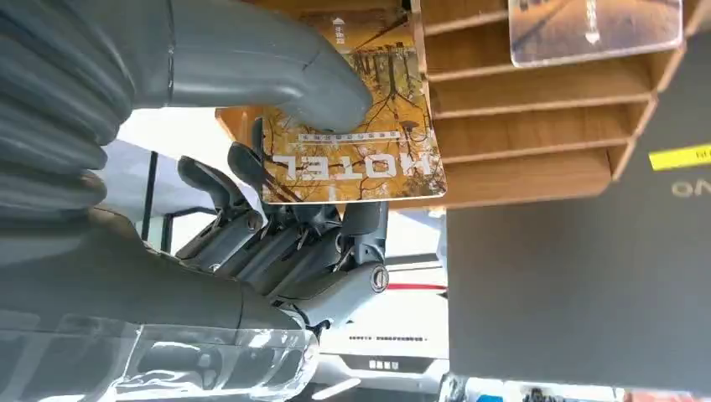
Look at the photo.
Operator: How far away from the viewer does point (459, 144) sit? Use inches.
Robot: Roughly 7.8 in.
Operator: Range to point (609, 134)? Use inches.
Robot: About 7.0 in.
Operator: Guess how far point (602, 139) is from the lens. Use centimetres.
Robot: It's roughly 17.7 cm from the lens.
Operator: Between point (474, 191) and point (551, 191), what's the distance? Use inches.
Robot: Just about 1.6 in.
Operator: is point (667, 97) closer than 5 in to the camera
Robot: No.
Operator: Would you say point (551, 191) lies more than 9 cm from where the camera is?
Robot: Yes.
